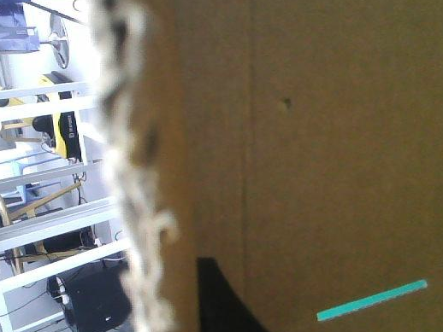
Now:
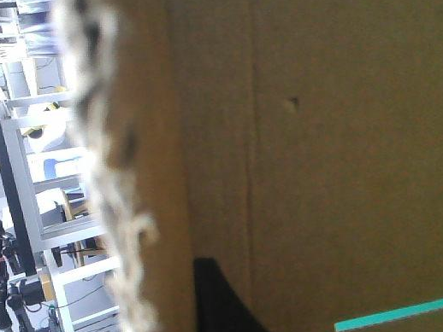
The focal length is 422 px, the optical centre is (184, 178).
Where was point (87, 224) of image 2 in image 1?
[28, 228]
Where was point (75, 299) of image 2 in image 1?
[16, 307]
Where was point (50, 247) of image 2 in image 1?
out of view
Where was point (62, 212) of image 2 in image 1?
out of view
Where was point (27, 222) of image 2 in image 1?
out of view
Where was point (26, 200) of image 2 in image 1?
out of view
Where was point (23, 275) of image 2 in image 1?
out of view
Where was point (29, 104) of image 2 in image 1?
out of view
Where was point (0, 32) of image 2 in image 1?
out of view
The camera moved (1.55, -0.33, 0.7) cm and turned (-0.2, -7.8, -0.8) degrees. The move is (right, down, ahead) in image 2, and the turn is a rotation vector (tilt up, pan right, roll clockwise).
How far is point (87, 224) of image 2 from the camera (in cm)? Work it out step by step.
Match in image 1: (28, 228)
Lens distortion: small
Without the rotation = (28, 228) rotated by (0.2, 7.8, 0.8) degrees = (90, 223)
Shift in x = 90 - 87 = 3 px, too small to triangulate
Depth ≈ 203.5 cm
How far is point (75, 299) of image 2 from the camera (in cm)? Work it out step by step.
Match in image 1: (16, 307)
Lens distortion: small
Without the rotation = (16, 307) rotated by (0.2, 7.8, 0.8) degrees = (78, 298)
Shift in x = 78 - 75 = 3 px, too small to triangulate
Depth ≈ 252.5 cm
